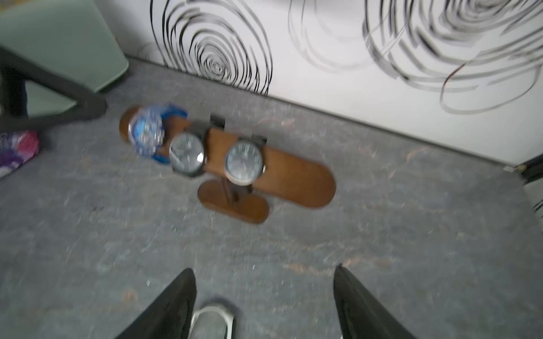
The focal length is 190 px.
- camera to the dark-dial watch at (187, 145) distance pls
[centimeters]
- Estimated at 19.6 centimeters.
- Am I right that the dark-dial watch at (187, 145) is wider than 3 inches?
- No
